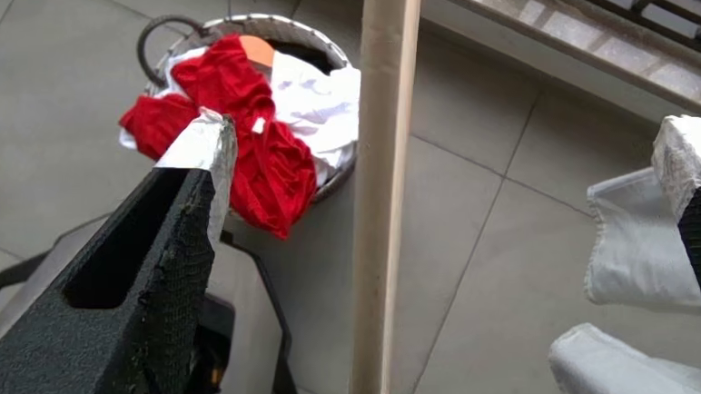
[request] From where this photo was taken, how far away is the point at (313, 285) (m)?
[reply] 1.35 m.
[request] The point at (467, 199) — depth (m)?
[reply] 1.35 m.
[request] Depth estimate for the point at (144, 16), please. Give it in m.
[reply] 1.41 m.
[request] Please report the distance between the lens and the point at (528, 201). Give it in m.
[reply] 1.34 m.
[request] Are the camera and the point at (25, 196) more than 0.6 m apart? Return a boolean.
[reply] True
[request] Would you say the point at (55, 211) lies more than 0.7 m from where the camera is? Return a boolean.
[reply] True
